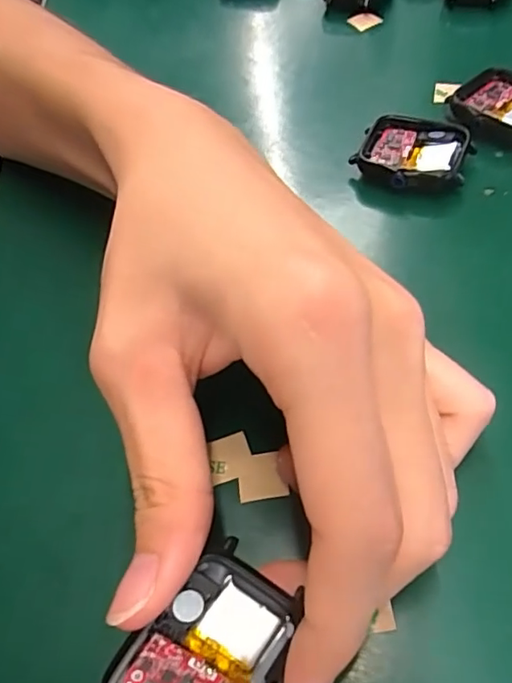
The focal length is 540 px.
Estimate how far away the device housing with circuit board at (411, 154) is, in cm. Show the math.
Opposite edges: (348, 159), (461, 173)
True size ≈ 4.9 cm
Size in pixels = √((461 − 348)² + (173 − 159)²) = 114 px
Depth = focal length × true size ÷ size in pixels = 540 × 4.9 ÷ 114 = 23.2 cm
